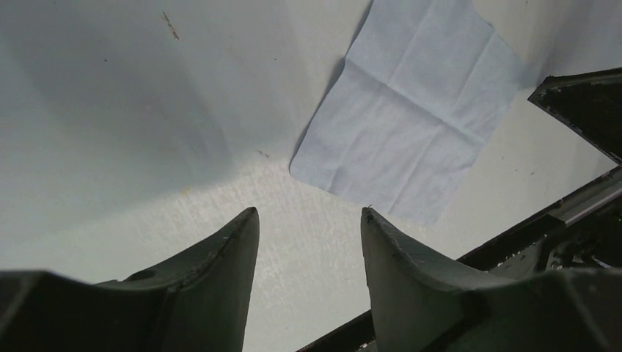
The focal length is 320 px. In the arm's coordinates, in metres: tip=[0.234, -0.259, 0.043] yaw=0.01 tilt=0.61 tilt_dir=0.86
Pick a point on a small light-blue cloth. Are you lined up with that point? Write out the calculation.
Small light-blue cloth: at (415, 105)
Spot straight below the gripper: (283, 184)
Gap right in the picture ≈ 0.086 m
Gap up in the picture ≈ 0.036 m
Picture right, in the arm's axes = (cos(yaw), sin(yaw)) = (cos(0.01), sin(0.01)) = (1.000, 0.010)
Picture up, in the arm's axes = (-sin(yaw), cos(yaw)) = (-0.010, 1.000)
Move = gap right · picture right + gap up · picture up = 0.086 · (1.000, 0.010) + 0.036 · (-0.010, 1.000) = (0.086, 0.037) m
New position = tip + move = (0.234, -0.259) + (0.086, 0.037) = (0.320, -0.222) m
Length of the move = √(0.086² + 0.037²) = 0.094 m
Lined up (within 0.02 m)? 0.094 ≥ 0.02, so no
